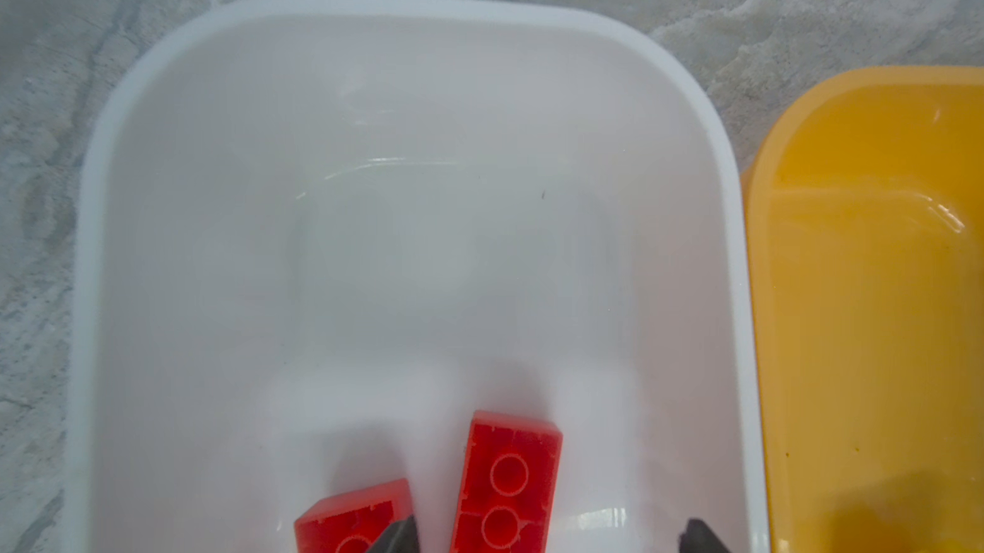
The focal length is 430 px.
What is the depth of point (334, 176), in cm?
16.3
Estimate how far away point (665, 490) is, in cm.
15.5
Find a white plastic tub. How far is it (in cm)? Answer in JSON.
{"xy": [412, 213], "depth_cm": 16.7}
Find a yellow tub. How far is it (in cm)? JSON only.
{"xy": [955, 200], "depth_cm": 18.9}
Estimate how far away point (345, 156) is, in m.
0.160
